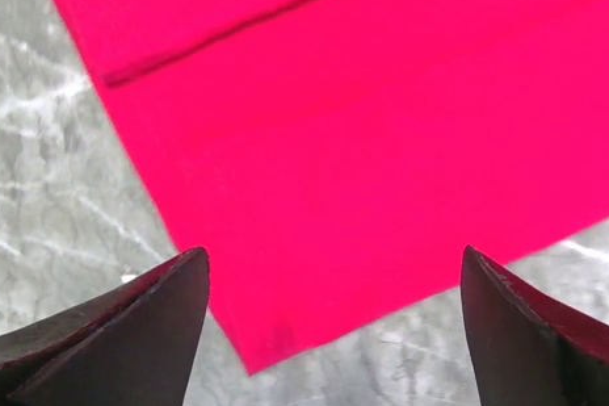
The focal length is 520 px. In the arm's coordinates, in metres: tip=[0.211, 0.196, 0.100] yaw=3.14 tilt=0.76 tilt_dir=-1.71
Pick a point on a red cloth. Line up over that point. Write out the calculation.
Red cloth: at (356, 82)
Going straight down, the gripper lands at: (316, 213)
Error right in the picture ≈ 0.019 m
Error up in the picture ≈ 0.059 m
Picture right, in the arm's axes = (cos(yaw), sin(yaw)) = (cos(3.14), sin(3.14)) = (-1.000, 0.002)
Picture up, in the arm's axes = (-sin(yaw), cos(yaw)) = (-0.002, -1.000)
Move = error right * picture right + error up * picture up = 0.019 * (-1.000, 0.002) + 0.059 * (-0.002, -1.000) = (-0.019, -0.059) m
Target = tip + move = (0.211, 0.196) + (-0.019, -0.059) = (0.192, 0.137) m
Distance to move = sqrt((-0.019)^2 + (-0.059)^2) = 0.062 m
Lined up before the move (within 0.02 m)? 0.062 >= 0.02, so no
